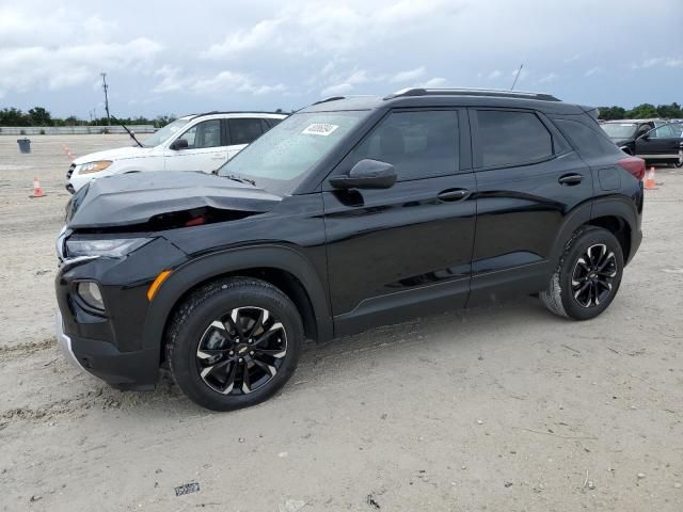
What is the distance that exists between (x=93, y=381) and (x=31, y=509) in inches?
47.0

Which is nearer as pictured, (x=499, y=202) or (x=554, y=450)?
(x=554, y=450)

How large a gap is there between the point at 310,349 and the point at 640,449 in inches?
87.7

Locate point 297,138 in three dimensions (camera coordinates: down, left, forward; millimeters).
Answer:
(-849, 319, 3963)

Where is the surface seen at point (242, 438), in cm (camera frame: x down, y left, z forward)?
(101, 54, 303)

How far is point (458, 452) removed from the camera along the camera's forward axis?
9.53 feet

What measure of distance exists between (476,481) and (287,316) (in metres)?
1.36

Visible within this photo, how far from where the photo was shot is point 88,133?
57.5m

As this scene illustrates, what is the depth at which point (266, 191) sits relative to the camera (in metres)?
3.42

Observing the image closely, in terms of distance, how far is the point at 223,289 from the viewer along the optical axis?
10.1 ft

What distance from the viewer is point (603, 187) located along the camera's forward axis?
4.41 meters

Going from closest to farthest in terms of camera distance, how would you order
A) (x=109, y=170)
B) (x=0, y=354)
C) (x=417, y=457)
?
(x=417, y=457) → (x=0, y=354) → (x=109, y=170)

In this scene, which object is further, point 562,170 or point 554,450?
point 562,170

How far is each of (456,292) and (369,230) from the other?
0.87 metres

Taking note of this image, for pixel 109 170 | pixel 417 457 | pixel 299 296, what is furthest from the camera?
pixel 109 170

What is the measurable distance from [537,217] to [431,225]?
0.99 m

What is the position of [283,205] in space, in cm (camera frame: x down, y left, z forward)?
(-30, 34, 324)

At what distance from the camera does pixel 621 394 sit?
3479 mm

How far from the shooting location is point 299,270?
3256 mm

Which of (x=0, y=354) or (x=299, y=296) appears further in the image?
(x=0, y=354)

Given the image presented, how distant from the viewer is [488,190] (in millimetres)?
3879

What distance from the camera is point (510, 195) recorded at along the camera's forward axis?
156 inches

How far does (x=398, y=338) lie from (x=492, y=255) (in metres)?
0.97
